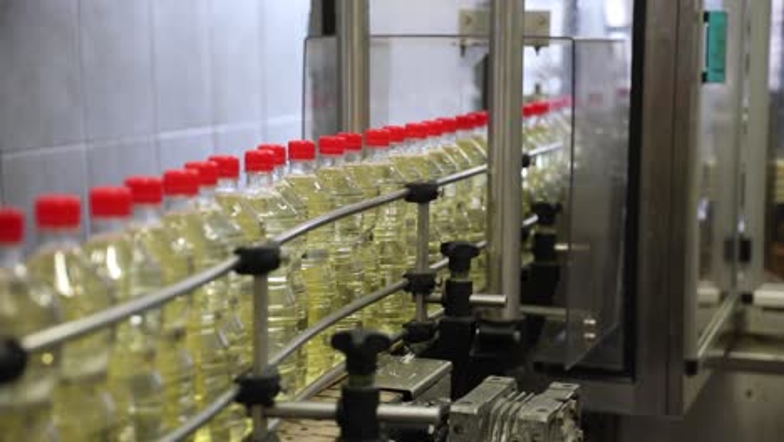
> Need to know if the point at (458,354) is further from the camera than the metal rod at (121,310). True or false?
True
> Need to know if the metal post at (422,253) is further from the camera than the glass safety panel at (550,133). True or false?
False
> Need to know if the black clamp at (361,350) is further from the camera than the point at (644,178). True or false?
False
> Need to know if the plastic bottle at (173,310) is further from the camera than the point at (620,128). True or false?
False
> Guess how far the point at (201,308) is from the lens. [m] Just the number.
2.042
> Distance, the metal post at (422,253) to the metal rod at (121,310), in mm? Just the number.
852
